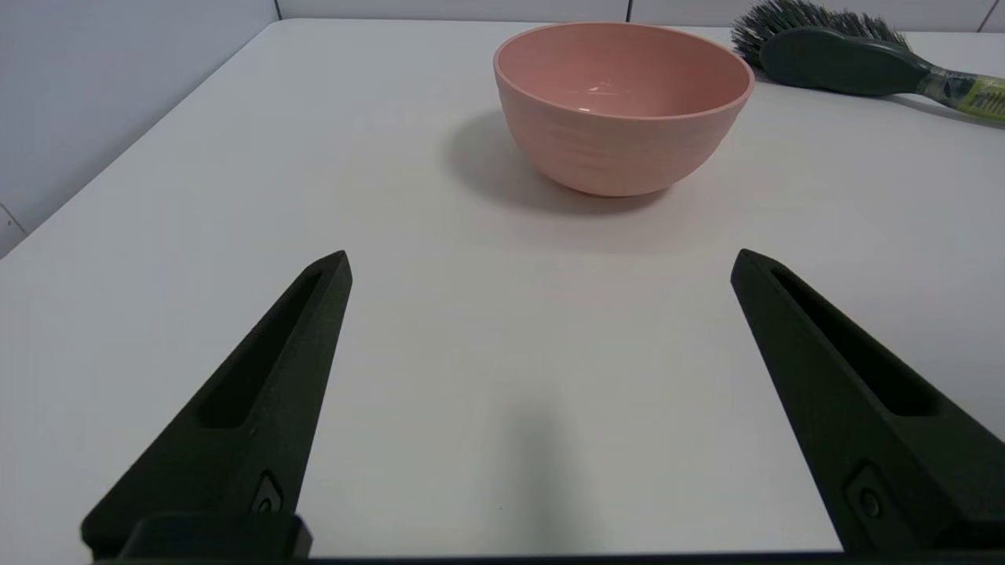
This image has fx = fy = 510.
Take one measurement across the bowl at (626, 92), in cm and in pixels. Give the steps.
Actual size ≈ 12.4 cm
Edges: (503, 109), (740, 109)
Size in the image = 740 - 503 = 237 px
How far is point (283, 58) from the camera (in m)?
0.504
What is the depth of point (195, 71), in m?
0.449
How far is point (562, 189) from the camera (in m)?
0.329
